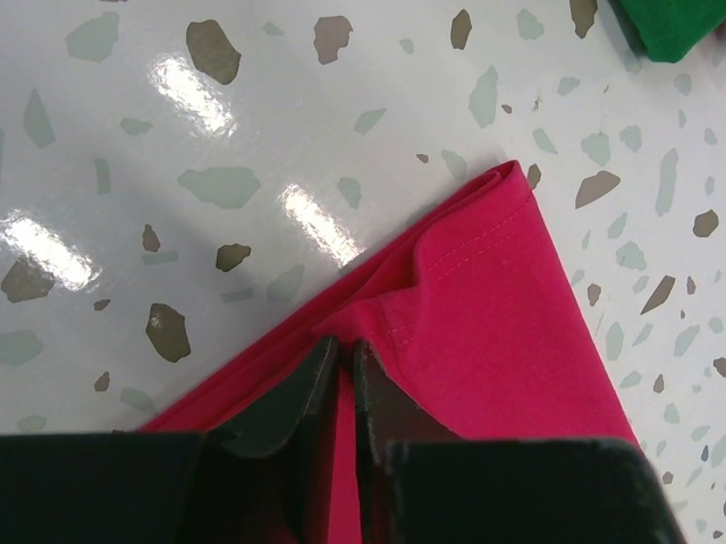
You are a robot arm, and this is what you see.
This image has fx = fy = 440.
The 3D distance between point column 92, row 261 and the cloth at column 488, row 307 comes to 144 mm.
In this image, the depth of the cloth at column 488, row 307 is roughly 183 mm.
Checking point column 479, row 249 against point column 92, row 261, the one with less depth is point column 92, row 261.
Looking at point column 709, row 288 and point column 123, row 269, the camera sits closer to point column 123, row 269.
